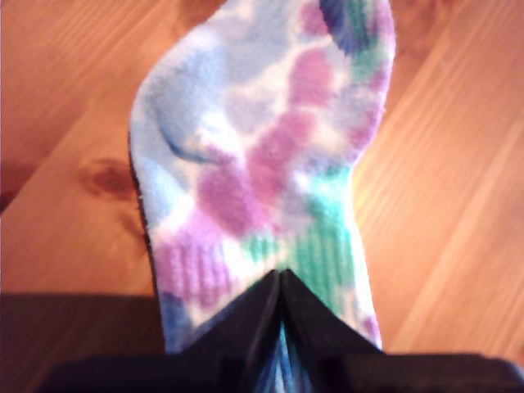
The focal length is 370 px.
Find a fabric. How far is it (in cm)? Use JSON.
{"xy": [255, 118], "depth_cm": 13.0}
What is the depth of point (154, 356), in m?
0.058
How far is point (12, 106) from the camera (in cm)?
12.3
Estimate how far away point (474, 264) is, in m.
0.140
